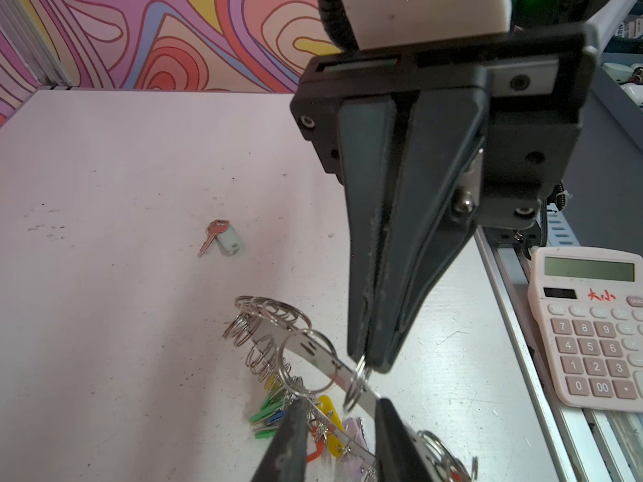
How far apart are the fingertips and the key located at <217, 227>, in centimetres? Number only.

34

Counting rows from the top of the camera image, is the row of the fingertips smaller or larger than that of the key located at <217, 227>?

larger

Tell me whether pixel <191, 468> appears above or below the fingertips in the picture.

below

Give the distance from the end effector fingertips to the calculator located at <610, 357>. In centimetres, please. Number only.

33

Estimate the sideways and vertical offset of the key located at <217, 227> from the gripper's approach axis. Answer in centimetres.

left: 15 / down: 7

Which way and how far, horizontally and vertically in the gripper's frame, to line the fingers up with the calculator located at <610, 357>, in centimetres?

right: 26 / down: 14

